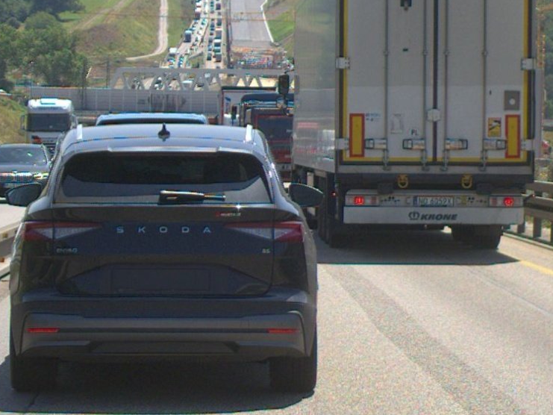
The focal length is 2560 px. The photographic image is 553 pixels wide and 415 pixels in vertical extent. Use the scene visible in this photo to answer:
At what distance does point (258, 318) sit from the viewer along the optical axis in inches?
553

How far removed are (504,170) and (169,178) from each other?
19.2 m

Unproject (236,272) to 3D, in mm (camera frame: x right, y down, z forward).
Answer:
(-222, 357, 14093)

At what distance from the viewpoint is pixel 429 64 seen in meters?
32.9

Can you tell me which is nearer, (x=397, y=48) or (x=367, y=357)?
(x=367, y=357)

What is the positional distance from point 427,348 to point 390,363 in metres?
1.47

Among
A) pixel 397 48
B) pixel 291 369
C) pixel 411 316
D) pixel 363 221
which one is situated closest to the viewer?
pixel 291 369

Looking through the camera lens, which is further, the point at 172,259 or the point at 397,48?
the point at 397,48

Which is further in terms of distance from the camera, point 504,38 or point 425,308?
point 504,38

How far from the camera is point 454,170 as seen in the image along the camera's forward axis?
3298 centimetres

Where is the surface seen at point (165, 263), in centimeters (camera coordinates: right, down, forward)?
(-61, 31, 1401)

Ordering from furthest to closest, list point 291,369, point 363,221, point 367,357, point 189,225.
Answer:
1. point 363,221
2. point 367,357
3. point 291,369
4. point 189,225

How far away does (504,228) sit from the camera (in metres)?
35.4

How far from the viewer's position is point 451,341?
769 inches

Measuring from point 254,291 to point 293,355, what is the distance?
1.33ft

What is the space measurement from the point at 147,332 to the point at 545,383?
131 inches

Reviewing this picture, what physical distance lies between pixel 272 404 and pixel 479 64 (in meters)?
18.6

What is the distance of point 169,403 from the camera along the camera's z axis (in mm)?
14795

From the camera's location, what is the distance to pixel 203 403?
14.8m

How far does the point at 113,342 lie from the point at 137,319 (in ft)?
0.61

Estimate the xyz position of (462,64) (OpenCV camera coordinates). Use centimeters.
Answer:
(239, -183, 3293)

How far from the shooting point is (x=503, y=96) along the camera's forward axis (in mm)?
32983

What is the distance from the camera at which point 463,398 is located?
15.1 meters
